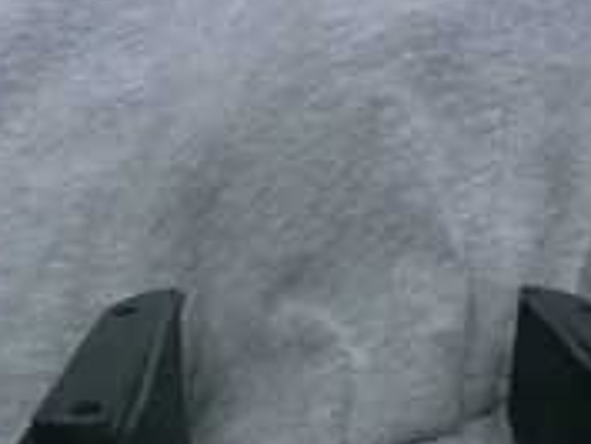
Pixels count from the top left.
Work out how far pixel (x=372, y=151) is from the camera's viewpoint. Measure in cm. 10 cm from the camera.
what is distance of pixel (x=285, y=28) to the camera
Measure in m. It's about 0.13 m away.
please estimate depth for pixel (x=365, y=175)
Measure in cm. Its depth is about 10 cm.
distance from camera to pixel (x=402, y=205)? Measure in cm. 10 cm, roughly.
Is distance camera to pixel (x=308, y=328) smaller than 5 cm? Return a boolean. False
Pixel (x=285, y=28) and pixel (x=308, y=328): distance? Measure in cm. Best guess: 6 cm.
